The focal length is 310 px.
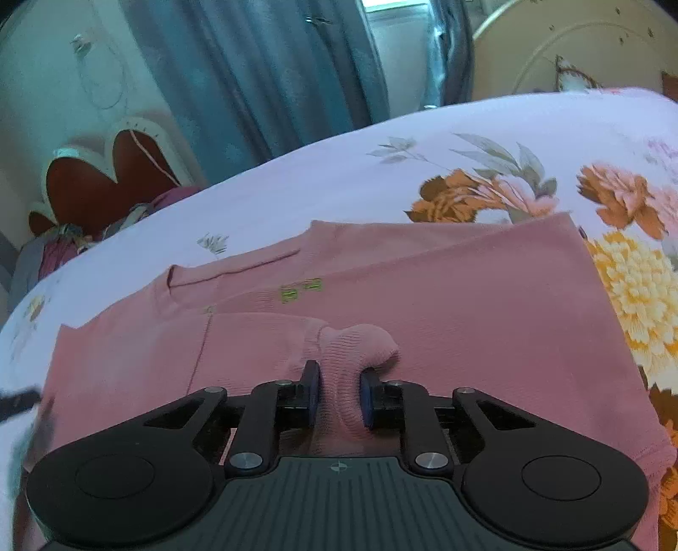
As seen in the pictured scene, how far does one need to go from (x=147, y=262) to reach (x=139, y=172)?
1.250 meters

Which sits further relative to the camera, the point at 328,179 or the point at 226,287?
the point at 328,179

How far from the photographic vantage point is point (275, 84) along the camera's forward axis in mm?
1014

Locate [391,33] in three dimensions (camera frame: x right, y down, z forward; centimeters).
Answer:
(22.9, -102.1, 90.9)

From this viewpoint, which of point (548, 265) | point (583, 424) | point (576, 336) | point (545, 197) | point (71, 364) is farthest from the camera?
point (71, 364)

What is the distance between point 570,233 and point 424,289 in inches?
4.75

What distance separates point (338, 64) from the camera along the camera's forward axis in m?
0.934

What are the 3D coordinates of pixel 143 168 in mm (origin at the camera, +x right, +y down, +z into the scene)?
(-912, -602, 1236)

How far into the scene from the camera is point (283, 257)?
0.263 meters

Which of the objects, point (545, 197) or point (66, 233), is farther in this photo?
point (66, 233)

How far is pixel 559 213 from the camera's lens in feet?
0.623

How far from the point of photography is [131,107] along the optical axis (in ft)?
3.464

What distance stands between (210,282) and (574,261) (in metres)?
0.295

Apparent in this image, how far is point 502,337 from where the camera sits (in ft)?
0.500

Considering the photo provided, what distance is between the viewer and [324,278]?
0.748 ft

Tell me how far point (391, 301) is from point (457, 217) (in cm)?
10.2

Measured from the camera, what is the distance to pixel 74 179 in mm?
1210

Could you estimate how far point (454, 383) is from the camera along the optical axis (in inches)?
5.75

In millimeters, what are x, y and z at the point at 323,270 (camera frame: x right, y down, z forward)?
(-8, -18, 235)

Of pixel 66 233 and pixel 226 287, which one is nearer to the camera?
pixel 226 287

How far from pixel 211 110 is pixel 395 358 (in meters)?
1.288

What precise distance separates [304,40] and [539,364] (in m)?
1.239

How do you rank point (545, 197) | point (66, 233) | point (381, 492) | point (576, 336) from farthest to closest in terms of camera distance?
point (66, 233) → point (545, 197) → point (576, 336) → point (381, 492)
